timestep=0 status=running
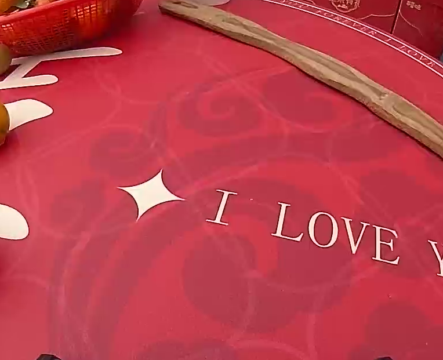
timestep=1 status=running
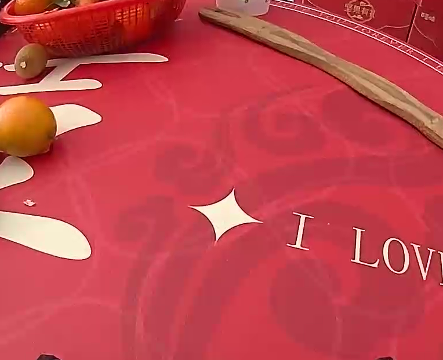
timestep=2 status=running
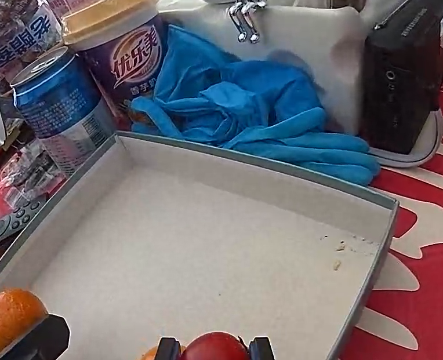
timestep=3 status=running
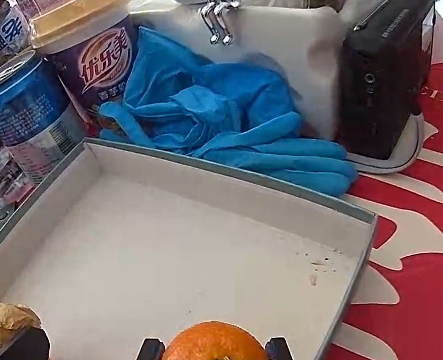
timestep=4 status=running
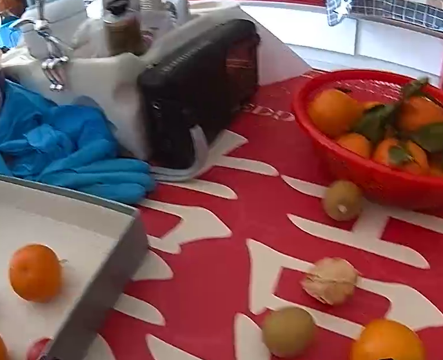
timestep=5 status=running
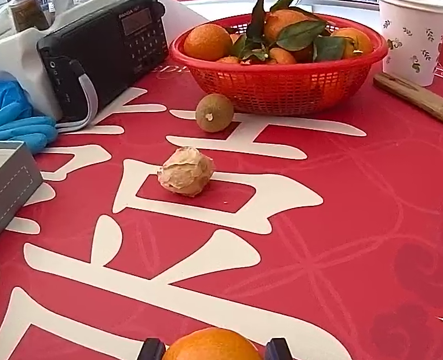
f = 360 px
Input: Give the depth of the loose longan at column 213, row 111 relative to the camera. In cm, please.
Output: 23.7cm
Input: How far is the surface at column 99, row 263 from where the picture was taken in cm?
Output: 17.1cm
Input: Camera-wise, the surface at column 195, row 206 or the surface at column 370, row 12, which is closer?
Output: the surface at column 195, row 206
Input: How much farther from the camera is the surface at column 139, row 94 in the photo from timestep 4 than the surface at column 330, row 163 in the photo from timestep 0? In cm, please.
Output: 9.2cm
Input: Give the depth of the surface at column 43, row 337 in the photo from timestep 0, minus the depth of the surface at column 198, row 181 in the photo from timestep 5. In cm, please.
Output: -8.4cm
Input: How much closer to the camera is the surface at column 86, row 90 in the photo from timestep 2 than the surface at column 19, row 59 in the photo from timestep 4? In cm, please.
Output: 5.1cm
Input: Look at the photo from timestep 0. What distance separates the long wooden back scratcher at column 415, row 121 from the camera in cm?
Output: 19.0cm
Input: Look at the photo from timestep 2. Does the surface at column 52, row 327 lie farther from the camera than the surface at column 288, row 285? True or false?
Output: false
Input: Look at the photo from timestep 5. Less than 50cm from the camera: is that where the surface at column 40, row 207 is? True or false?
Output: true
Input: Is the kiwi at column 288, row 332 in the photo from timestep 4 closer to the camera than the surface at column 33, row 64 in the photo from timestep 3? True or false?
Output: true
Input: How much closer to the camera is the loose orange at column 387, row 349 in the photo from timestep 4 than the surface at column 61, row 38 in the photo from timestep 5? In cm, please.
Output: 11.8cm
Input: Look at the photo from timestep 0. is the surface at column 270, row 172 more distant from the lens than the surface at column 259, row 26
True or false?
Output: false
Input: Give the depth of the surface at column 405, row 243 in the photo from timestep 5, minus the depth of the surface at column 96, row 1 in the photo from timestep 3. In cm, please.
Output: -6.0cm
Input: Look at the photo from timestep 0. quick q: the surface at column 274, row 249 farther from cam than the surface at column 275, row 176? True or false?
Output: false
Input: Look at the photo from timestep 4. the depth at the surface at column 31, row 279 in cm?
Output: 18.2cm
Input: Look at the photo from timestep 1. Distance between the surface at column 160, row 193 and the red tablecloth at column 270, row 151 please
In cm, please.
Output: 5.9cm
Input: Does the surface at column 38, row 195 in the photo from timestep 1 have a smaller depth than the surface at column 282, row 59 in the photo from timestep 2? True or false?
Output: true
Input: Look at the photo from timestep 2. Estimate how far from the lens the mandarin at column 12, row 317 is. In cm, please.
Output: 12.7cm
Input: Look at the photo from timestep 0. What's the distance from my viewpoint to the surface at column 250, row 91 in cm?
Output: 21.0cm
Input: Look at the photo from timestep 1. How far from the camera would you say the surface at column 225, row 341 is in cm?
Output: 11.0cm
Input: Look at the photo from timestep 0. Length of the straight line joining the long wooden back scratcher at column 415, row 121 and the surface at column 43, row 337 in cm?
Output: 21.7cm
